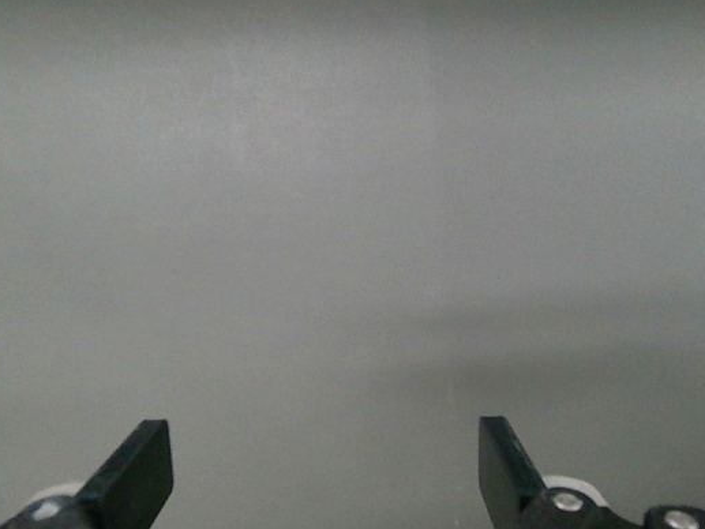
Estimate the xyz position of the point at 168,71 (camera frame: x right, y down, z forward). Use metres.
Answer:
(-0.197, -0.206, 0.560)

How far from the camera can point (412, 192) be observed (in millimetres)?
569

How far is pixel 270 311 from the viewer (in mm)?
596

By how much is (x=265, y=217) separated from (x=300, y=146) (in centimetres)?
8.6

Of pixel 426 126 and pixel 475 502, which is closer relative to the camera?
pixel 426 126

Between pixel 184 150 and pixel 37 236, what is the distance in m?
0.20

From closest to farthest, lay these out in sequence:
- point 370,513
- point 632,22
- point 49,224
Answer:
point 632,22 → point 49,224 → point 370,513

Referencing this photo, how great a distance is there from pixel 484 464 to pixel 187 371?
518mm

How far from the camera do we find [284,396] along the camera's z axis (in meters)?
0.61

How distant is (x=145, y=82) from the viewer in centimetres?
56.3

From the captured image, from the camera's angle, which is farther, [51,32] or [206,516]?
[206,516]

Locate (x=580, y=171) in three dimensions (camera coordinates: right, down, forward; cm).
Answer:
(24.4, -10.0, 55.9)

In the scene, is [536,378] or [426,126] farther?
[536,378]

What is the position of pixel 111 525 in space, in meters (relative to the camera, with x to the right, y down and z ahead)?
(-0.054, 0.058, 0.119)

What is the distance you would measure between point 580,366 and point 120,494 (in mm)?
566

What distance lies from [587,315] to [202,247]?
43.3cm

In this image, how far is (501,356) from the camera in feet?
1.95

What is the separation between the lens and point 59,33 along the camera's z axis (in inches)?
21.99

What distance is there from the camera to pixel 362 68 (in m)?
0.55

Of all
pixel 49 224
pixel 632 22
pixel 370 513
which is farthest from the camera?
pixel 370 513

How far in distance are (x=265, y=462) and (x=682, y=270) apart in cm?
51.9

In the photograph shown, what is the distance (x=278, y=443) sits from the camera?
619 millimetres

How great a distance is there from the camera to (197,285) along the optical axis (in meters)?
0.59
